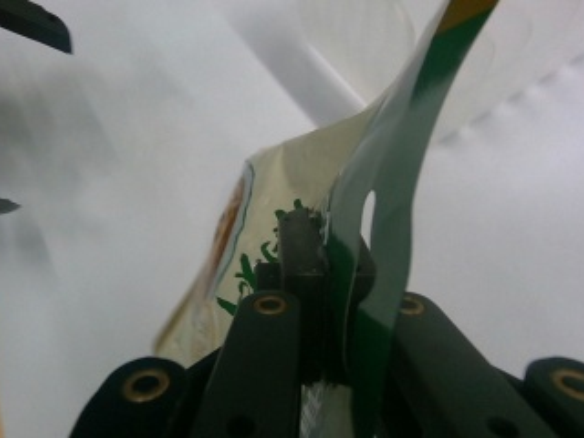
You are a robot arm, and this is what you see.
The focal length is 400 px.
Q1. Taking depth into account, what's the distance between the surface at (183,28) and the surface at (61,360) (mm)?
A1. Around 241 mm.

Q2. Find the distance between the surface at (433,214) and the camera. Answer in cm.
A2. Maybe 21.4 cm.

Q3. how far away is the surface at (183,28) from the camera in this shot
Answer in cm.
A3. Its depth is about 29.6 cm.

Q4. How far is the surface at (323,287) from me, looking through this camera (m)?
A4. 0.081 m.

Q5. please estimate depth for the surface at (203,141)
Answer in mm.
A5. Looks like 251 mm.

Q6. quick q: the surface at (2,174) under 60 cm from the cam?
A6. Yes

